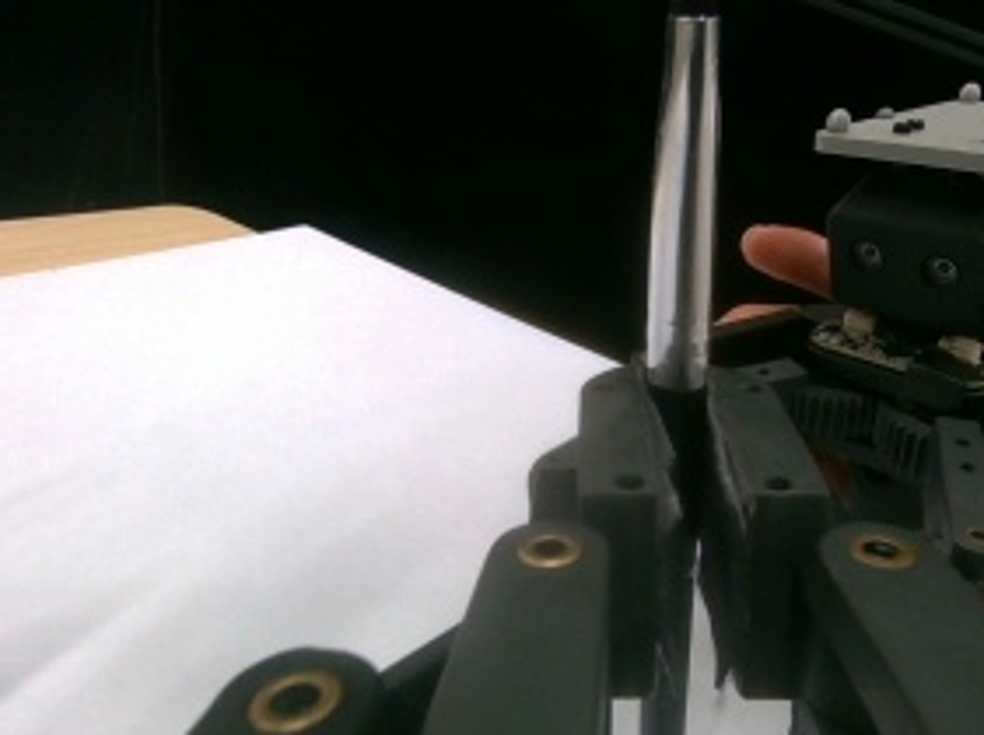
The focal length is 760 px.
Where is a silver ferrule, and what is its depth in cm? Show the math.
Location: (684, 201)
Edges: (674, 390), (692, 19)
Apparent span = sqrt((692 - 674)^2 + (390 - 19)^2) = 371 px
Real span ≈ 4.4 cm
Depth = focal length * real span / apparent span = 760 * 4.4 / 371 = 9.0 cm
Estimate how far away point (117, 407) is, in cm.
30.1
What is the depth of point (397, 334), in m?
0.45
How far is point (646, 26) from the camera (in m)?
0.96
